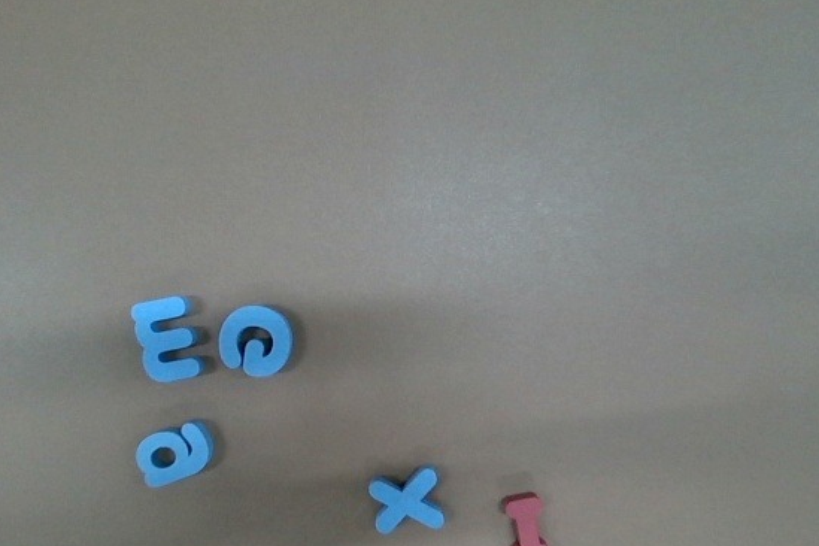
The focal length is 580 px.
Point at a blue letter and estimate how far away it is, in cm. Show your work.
Pixel: (242, 319)
Endpoints: (220, 341), (291, 341)
Apparent size = 291 - 220 = 71 px
Actual size: about 3.2 cm
Depth = focal length * actual size / apparent size = 580 * 3.2 / 71 = 26.1 cm
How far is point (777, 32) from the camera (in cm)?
24.6
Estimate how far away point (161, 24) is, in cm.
24.3
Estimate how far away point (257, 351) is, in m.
0.26
